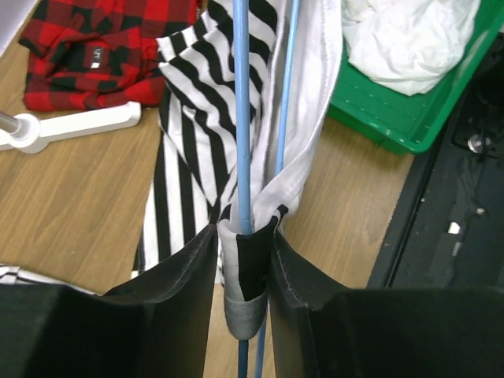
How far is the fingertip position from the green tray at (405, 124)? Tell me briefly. Estimated at 40.8 centimetres.
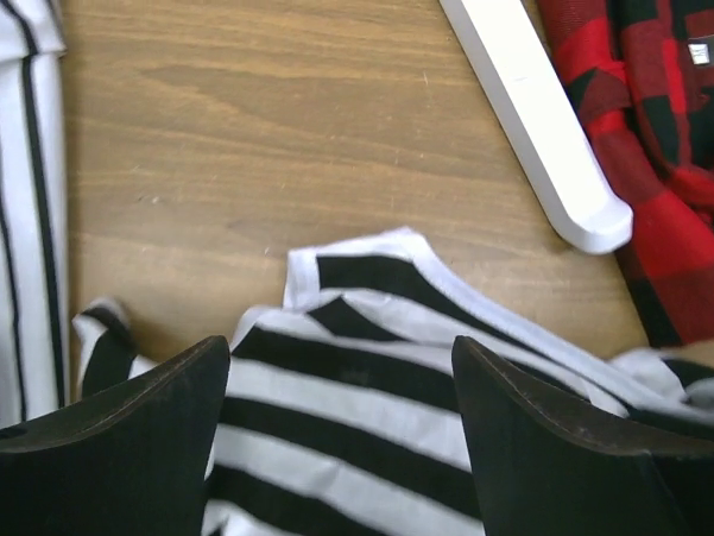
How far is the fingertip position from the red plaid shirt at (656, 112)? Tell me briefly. Estimated at 20.7 centimetres.
